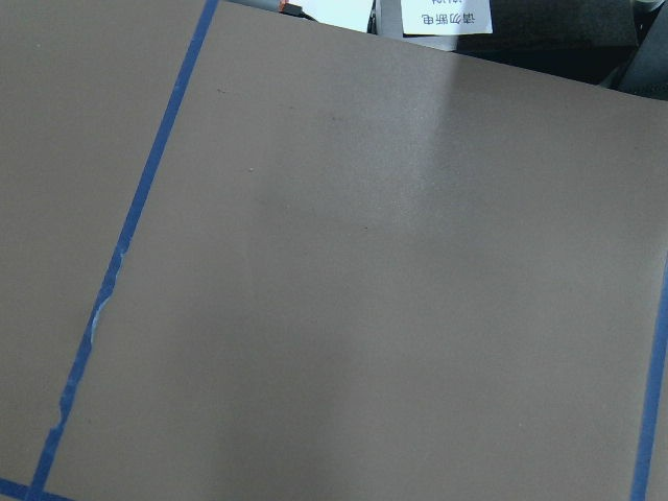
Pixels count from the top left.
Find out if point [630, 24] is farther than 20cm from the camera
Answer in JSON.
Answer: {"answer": true}
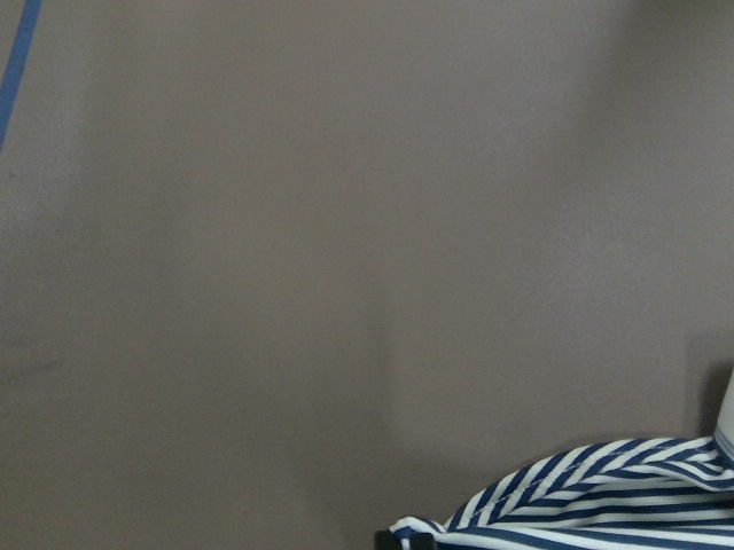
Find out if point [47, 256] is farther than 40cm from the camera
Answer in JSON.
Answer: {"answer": false}
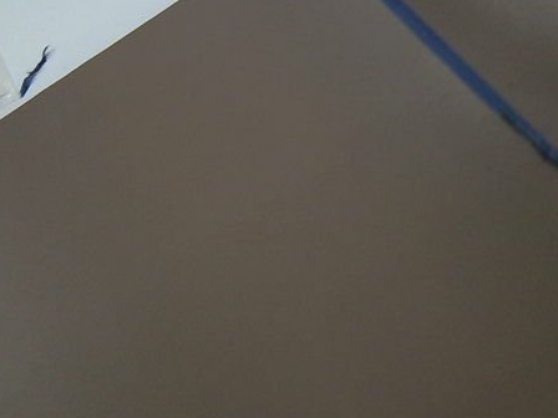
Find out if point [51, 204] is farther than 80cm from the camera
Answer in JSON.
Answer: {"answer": false}
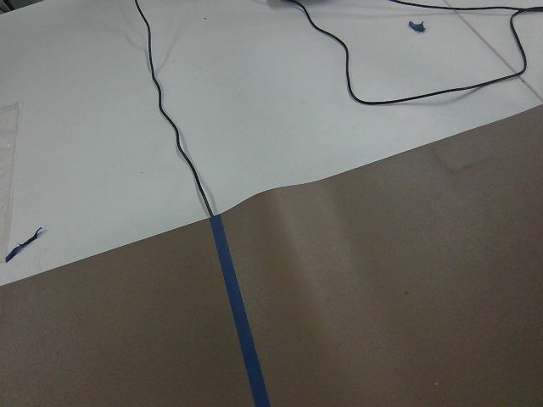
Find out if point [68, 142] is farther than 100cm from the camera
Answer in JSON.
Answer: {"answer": false}
